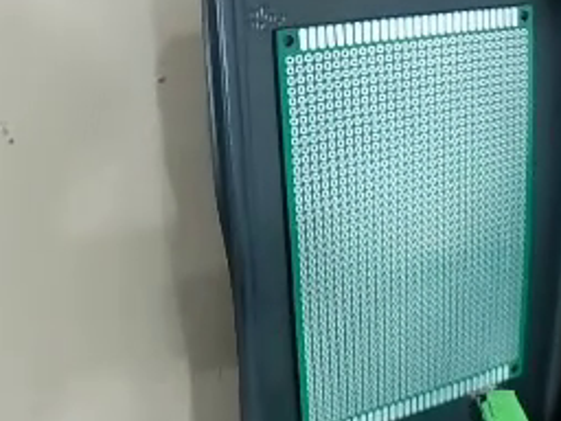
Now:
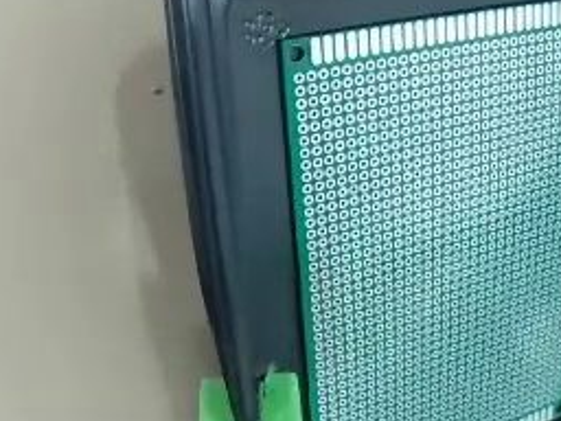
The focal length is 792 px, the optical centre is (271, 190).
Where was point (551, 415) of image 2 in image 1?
[506, 374]
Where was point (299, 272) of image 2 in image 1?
[289, 237]
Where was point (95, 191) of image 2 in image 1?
[119, 158]
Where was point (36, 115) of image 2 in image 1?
[72, 92]
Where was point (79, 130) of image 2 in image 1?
[107, 106]
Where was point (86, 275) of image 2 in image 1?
[111, 231]
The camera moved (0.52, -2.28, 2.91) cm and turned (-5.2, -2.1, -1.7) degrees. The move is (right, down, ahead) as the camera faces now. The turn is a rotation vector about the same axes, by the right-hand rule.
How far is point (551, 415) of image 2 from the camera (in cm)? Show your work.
Match in image 1: (506, 374)
Lens distortion: too large to triangulate
Depth ≈ 19.8 cm
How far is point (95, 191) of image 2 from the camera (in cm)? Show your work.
Match in image 1: (119, 158)
Lens distortion: small
With the camera's turn undone = (119, 158) rotated by (5.2, 2.1, 1.7) degrees = (150, 82)
Shift in y = 82 - 191 = -109 px
Pixels from centre = 82 - 190 = -108 px
Depth = (focal length · move down - pixels from centre · move ahead) / shift = (792 · (-2.28) - (-108) · 2.91) / (-109) = (-1805.76 - (-314.28)) / (-109) = -1491.48 / (-109) = 13.7 cm
